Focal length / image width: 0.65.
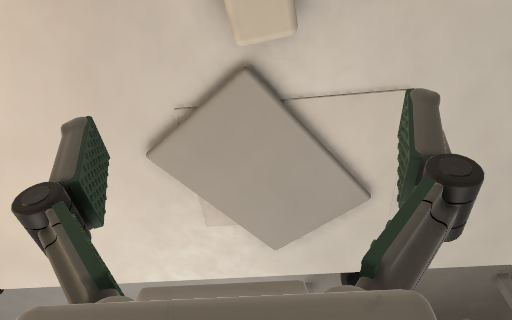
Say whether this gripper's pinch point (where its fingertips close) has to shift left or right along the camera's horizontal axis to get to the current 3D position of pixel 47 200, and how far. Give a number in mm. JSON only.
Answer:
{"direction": "left", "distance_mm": 62}

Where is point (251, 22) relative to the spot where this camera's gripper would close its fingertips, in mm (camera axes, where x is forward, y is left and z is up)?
(129, 0, 100)

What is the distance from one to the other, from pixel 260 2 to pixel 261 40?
3.2 cm

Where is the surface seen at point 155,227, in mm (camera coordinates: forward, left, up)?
(534, 159, -107)

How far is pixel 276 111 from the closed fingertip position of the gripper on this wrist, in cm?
23.5

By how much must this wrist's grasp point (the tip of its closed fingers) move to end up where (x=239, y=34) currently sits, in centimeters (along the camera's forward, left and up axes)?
(13.6, 1.0, 9.2)

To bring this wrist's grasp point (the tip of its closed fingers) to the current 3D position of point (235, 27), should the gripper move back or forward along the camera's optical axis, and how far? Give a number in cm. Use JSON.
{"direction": "forward", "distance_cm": 13.2}

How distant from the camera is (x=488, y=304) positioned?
2.075 metres

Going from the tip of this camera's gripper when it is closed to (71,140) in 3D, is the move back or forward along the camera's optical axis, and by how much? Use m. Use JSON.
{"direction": "back", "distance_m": 0.021}

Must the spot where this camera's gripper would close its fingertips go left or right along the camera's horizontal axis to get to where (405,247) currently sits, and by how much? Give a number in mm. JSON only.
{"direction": "right", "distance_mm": 42}

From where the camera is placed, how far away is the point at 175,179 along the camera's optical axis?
0.472m

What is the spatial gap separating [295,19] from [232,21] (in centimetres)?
5.4

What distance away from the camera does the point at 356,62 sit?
367 millimetres

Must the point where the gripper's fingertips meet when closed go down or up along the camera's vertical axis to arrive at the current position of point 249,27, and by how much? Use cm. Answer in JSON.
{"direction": "up", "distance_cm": 9.7}

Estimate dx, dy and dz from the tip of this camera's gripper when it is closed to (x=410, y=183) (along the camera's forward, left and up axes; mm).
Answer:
(-43, -57, -24)

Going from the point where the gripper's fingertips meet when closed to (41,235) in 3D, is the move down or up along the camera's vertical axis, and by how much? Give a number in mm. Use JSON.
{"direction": "down", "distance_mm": 40}

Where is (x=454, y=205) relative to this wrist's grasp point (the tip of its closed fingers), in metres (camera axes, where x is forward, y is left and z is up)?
(-0.058, -0.063, -0.030)

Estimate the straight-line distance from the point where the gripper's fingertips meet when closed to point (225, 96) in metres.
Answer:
0.228

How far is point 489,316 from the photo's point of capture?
216.2 cm

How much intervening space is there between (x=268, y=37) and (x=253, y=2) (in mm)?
31
